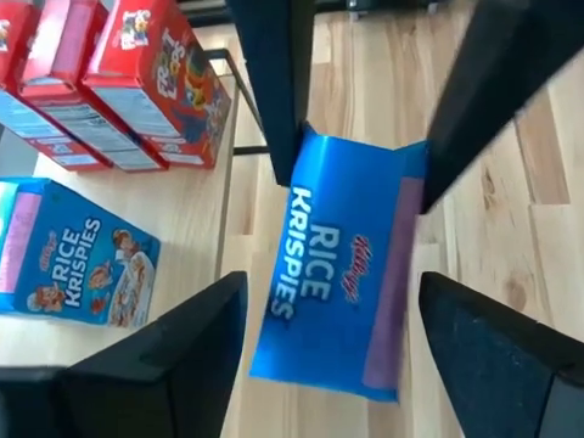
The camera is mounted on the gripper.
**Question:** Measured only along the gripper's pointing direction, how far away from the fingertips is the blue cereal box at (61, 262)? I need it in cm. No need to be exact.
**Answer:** roughly 11 cm

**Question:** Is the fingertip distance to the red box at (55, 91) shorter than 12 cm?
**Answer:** no

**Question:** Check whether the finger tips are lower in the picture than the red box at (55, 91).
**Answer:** yes

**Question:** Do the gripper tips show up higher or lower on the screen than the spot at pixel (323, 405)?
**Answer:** higher

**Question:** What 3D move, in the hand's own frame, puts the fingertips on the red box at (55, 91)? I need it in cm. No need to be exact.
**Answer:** left: 17 cm / up: 5 cm / forward: 16 cm

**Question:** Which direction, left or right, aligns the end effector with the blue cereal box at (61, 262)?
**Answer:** left

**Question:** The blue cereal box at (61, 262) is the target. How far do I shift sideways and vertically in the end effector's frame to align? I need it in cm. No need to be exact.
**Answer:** left: 15 cm / down: 4 cm

